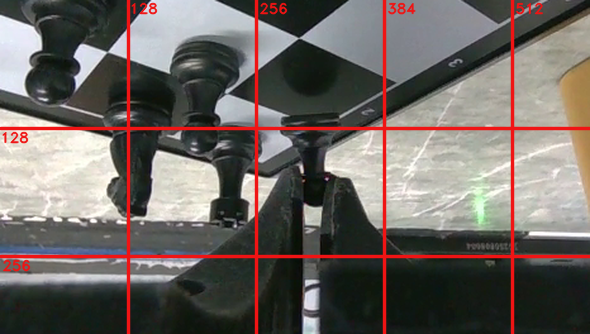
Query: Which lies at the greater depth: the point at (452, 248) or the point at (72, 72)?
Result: point at (452, 248)
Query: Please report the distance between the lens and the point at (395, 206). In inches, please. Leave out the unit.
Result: 11.2
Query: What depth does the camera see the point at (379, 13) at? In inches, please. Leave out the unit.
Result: 4.5
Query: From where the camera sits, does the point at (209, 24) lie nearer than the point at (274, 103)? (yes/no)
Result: Yes
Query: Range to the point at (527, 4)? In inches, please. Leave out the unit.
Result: 4.3
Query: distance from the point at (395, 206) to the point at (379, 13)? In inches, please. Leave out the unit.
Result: 7.1
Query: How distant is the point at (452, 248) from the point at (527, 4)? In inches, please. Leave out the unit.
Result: 9.8
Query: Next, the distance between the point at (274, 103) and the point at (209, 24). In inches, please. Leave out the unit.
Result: 1.4
